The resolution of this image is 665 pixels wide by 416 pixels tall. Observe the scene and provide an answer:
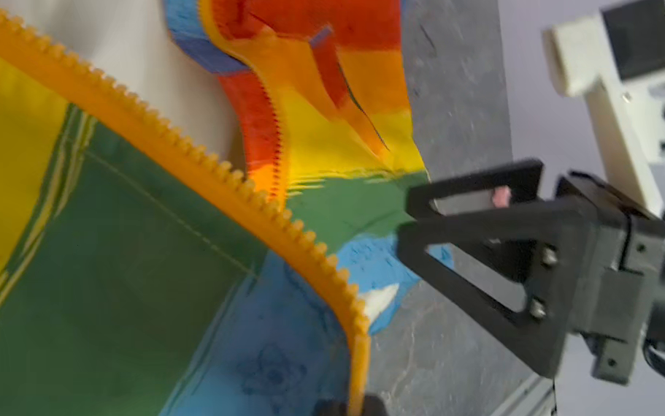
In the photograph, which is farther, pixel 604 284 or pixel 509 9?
pixel 509 9

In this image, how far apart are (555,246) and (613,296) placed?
0.092 ft

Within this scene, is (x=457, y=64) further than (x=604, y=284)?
Yes

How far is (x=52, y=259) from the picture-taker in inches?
4.97

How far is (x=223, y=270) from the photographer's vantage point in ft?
0.384

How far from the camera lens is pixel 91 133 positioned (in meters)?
0.111

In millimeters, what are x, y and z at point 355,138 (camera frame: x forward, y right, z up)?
(388, 19, 53)

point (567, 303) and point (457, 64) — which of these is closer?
point (567, 303)

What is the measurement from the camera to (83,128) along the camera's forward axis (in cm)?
11.1

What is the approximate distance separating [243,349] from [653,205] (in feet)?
0.573

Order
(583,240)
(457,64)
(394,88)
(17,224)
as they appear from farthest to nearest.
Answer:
(457,64) > (394,88) > (583,240) > (17,224)

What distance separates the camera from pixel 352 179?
0.368 m

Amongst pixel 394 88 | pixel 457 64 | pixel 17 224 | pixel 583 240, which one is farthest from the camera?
pixel 457 64

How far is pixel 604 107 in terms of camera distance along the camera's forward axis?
209mm

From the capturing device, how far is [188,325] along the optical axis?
12.4 cm

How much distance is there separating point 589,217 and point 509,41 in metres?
0.633

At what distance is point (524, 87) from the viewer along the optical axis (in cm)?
72.6

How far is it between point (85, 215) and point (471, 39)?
617 millimetres

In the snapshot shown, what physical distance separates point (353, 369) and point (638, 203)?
16.6 cm

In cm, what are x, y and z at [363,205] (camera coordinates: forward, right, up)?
(38.3, 2.4, 0.3)

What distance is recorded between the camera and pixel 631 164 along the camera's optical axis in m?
0.201

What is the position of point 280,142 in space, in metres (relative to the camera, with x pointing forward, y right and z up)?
(0.283, -0.029, 0.036)
